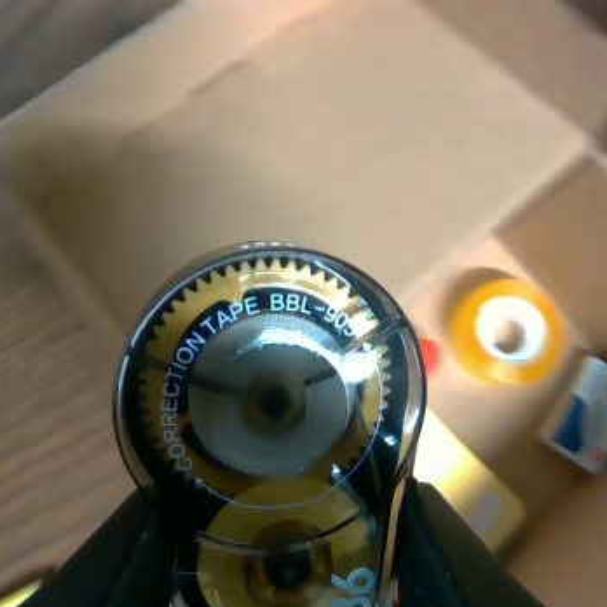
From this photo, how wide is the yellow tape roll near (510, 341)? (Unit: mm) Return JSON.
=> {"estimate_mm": 61}
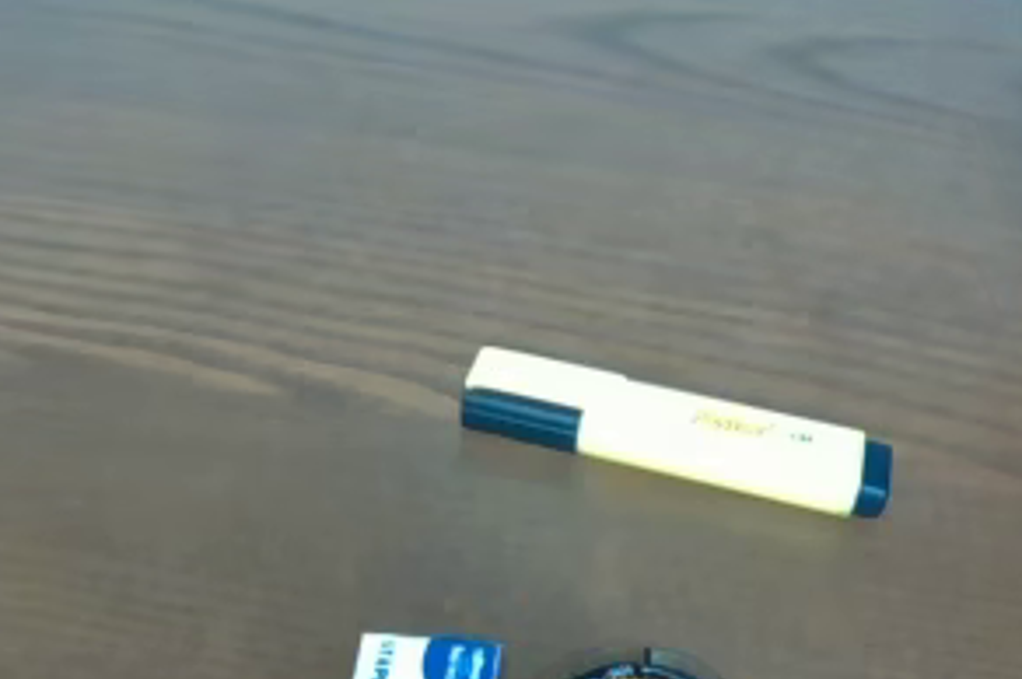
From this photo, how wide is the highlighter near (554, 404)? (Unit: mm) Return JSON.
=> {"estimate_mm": 23}
